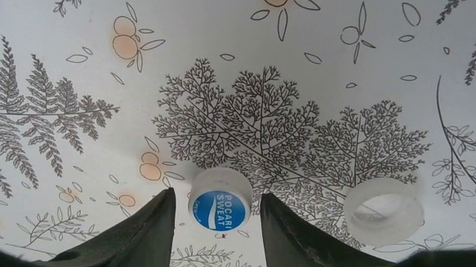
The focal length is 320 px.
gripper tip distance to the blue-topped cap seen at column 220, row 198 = 14 millimeters
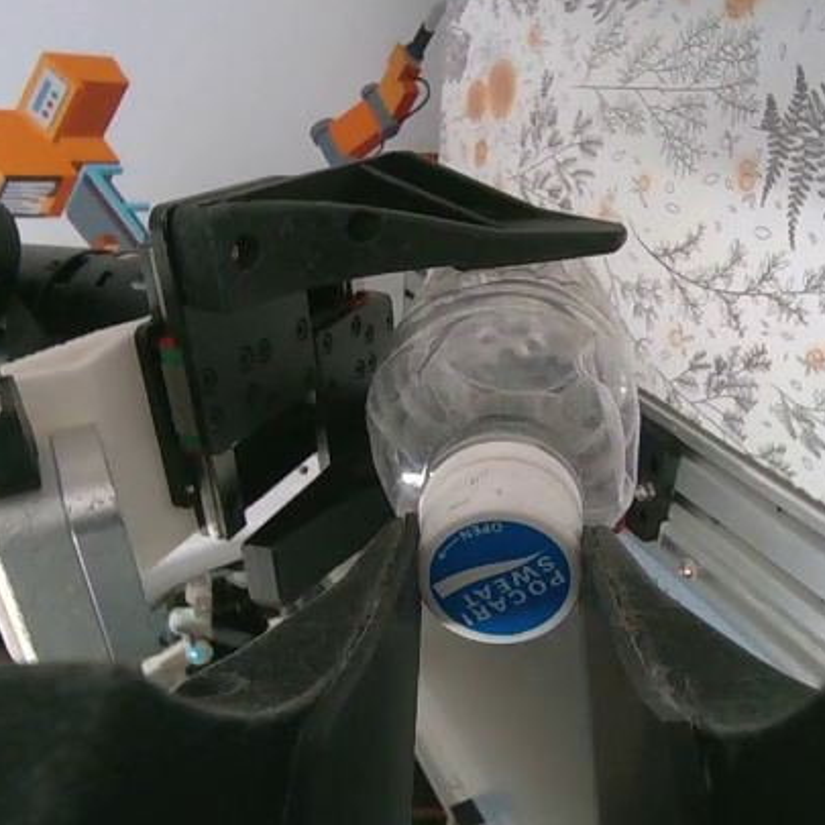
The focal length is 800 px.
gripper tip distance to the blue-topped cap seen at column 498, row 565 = 14 millimeters
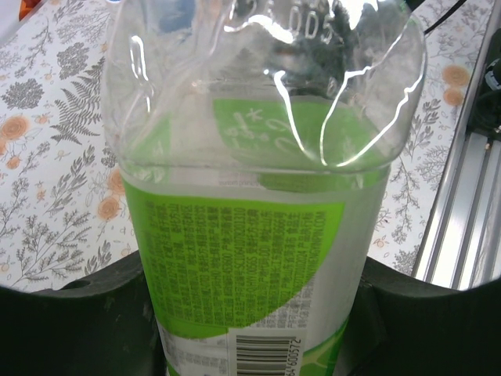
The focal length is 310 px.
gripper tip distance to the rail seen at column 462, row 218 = 353 millimeters
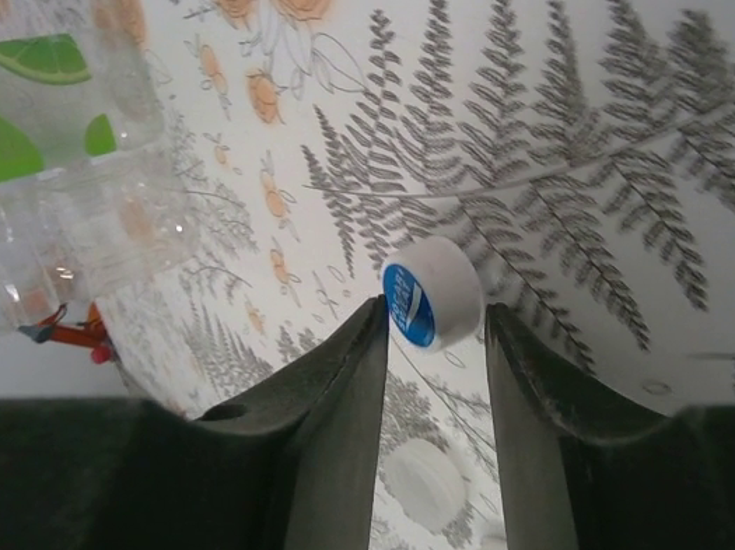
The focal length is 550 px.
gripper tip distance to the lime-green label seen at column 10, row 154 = 207 millimeters
